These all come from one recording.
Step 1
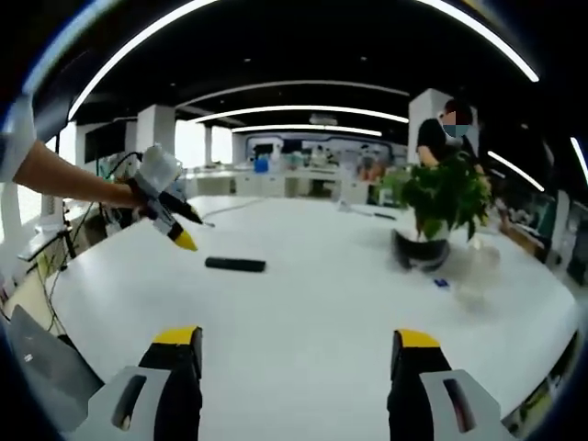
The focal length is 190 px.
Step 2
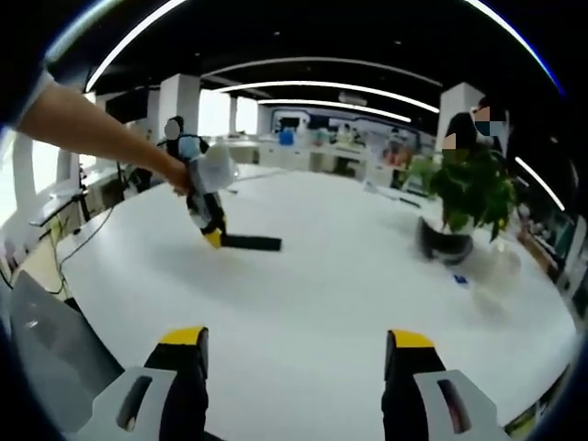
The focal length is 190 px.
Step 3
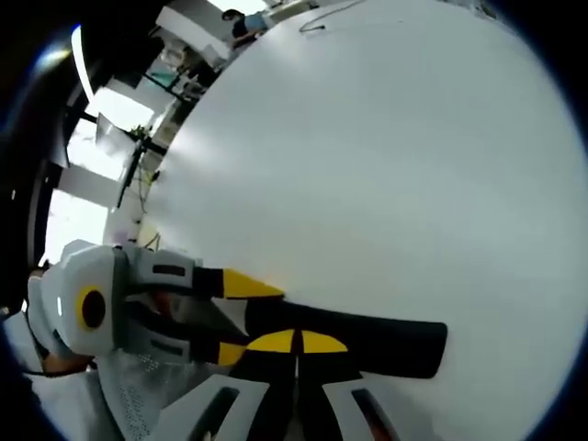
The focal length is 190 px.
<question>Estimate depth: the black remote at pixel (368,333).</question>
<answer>around 3.9 in</answer>
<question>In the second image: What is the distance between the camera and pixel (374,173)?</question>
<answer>around 93.7 in</answer>
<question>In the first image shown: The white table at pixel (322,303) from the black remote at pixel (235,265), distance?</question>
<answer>around 8.5 in</answer>
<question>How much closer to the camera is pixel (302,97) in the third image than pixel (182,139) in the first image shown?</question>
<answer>139.0 in</answer>
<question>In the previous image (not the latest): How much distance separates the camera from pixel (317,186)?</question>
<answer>around 33.0 in</answer>
